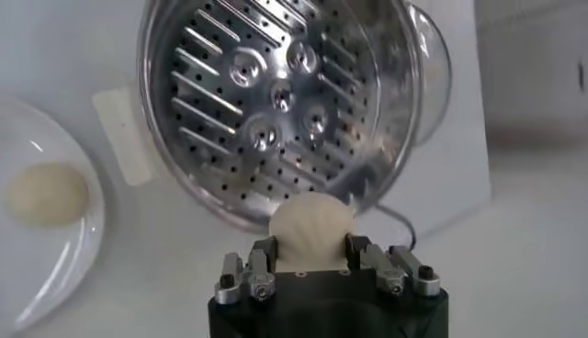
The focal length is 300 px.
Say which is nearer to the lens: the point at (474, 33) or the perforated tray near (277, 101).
The perforated tray near (277, 101) sits closer.
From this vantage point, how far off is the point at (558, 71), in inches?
33.4 inches from the camera.
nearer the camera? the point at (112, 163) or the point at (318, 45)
The point at (318, 45), it seems.
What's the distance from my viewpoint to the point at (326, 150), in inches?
That's 15.3 inches.
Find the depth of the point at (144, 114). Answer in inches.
I'd say 10.1 inches.
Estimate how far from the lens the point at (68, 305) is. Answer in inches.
16.9 inches from the camera.
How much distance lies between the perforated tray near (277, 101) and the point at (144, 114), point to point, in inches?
I'd say 5.9 inches.
